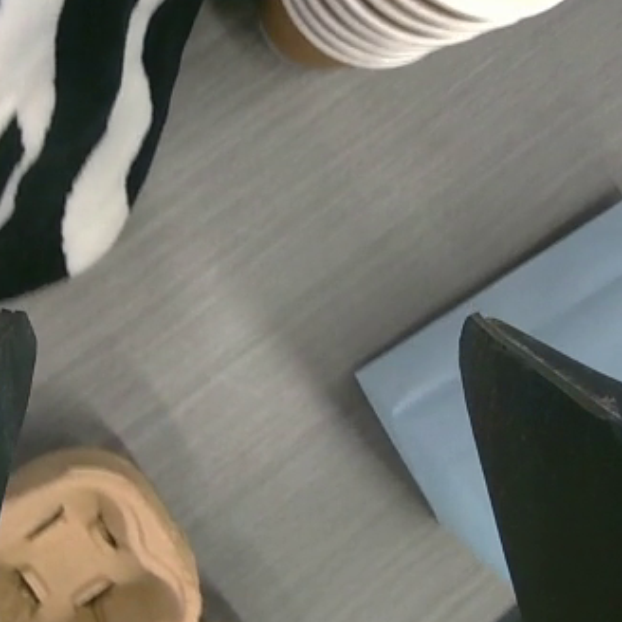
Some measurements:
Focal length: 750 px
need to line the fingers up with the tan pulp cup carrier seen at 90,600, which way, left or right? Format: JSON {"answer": "left"}
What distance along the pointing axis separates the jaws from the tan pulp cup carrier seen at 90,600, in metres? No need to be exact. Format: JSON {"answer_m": 0.01}
